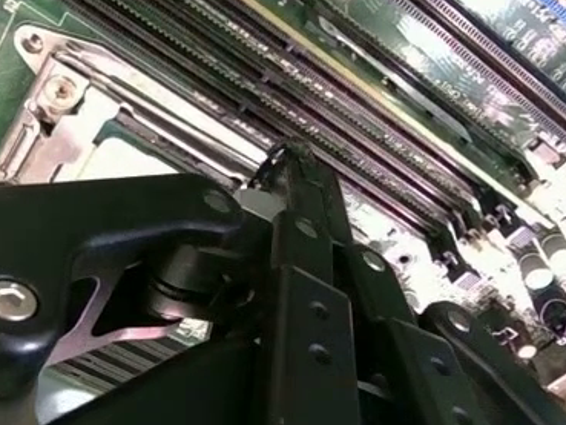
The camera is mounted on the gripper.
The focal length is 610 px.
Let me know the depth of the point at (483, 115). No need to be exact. Around 17 centimeters.
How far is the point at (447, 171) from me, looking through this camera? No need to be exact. Around 17 centimeters.
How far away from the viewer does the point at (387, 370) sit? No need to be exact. Around 10 centimeters.
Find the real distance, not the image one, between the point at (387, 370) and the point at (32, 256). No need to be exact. Around 6 centimeters.
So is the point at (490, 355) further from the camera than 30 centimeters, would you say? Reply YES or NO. NO.
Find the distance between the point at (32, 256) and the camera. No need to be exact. Around 8 centimeters.
